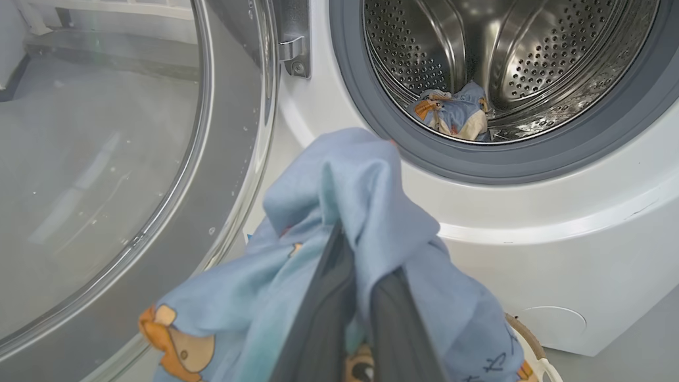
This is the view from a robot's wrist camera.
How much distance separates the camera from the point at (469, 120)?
The depth of the point at (469, 120) is 17.6 in.
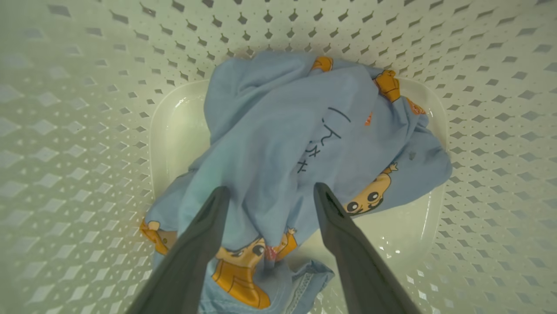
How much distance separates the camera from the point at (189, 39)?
The depth of the point at (189, 39) is 4.1 in.
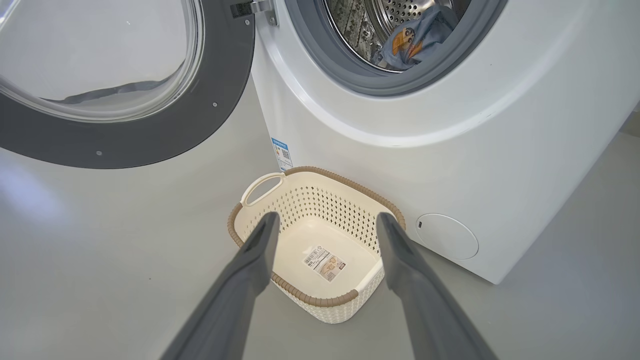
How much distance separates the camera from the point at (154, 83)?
The depth of the point at (154, 83) is 14.2 in.
